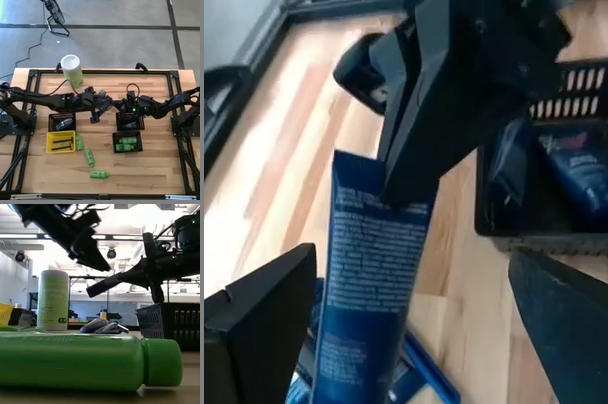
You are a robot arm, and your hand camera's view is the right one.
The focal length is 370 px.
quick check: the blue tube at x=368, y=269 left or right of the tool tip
I'd say left.

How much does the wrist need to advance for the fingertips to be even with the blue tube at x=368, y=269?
About 16 millimetres along the axis.

